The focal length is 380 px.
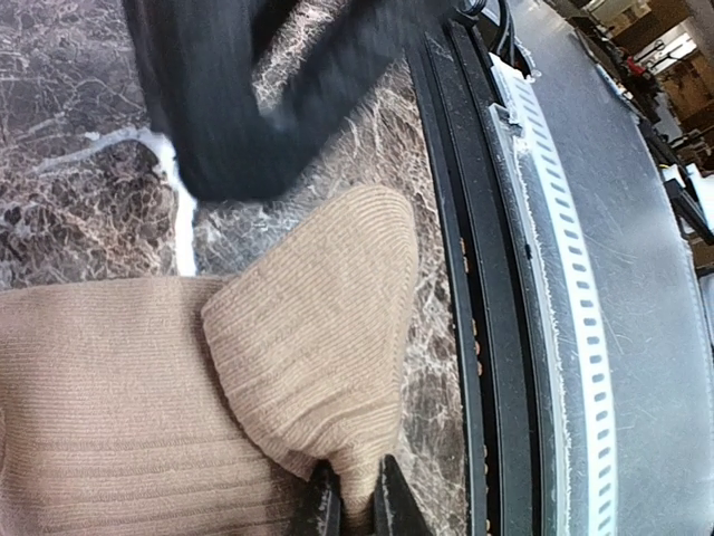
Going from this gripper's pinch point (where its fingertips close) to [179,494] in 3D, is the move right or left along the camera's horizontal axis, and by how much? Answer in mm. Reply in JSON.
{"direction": "left", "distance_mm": 43}

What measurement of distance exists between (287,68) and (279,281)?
0.108 m

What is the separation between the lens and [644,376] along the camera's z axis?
21.1 centimetres

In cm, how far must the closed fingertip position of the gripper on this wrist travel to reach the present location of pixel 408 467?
3.1

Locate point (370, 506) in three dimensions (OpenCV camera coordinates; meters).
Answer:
(0.005, 0.051, 0.072)

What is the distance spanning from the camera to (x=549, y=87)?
0.285 metres

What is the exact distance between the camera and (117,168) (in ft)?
0.329

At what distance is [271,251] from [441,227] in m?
0.092

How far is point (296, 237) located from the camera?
85 millimetres

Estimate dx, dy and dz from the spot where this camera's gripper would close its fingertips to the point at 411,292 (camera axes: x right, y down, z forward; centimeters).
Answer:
(1.4, -4.8, 0.5)

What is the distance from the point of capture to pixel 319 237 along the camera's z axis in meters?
0.086

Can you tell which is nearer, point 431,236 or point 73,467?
point 73,467

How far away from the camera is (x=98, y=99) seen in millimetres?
103

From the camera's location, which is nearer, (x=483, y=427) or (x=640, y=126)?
(x=483, y=427)

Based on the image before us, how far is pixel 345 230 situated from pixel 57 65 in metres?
0.124

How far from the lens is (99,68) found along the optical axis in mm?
106

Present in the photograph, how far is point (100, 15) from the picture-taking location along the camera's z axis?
11.1cm

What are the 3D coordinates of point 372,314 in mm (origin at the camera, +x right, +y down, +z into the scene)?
(6, 10, 90)

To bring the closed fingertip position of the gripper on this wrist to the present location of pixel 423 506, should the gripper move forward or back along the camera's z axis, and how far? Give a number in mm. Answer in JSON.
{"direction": "forward", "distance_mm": 19}

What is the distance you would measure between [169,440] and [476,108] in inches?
8.83

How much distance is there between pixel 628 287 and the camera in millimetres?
233

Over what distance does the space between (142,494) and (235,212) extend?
0.279 ft

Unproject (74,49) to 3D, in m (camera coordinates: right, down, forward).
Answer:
(-0.103, -0.083, 0.102)

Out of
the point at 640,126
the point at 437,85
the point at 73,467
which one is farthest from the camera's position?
the point at 640,126

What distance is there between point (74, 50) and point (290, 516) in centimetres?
17.3

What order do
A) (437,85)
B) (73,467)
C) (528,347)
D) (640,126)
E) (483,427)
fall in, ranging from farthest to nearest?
(640,126) → (437,85) → (528,347) → (483,427) → (73,467)

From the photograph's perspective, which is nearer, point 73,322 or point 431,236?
point 73,322
